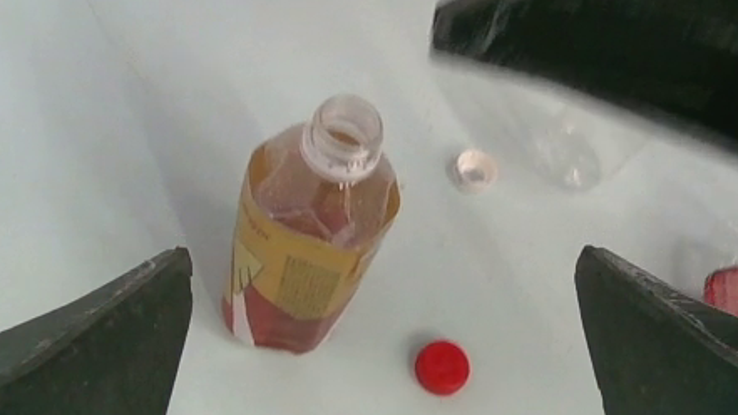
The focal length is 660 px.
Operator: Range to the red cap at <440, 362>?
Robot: around 0.384 metres
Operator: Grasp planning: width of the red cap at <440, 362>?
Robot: around 0.032 metres
